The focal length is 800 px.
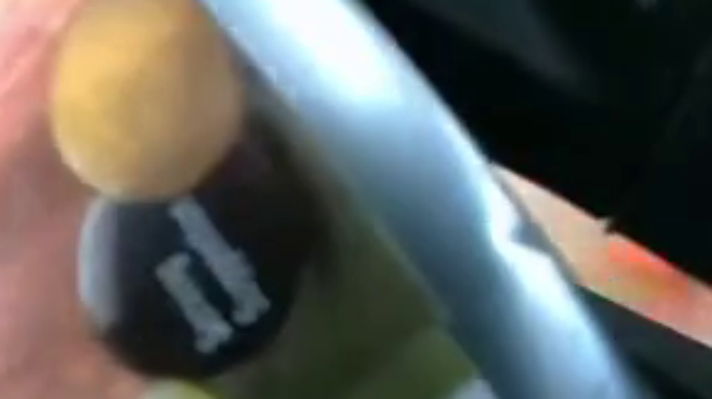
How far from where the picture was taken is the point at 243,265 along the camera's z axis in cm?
5.4

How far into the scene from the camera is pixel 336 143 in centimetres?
5.2

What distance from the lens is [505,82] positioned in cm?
7.7

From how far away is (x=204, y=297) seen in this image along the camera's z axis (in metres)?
0.053

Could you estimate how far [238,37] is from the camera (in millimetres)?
53

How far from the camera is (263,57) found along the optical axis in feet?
0.174

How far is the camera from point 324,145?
2.06 inches

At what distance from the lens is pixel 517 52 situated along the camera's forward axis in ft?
0.250
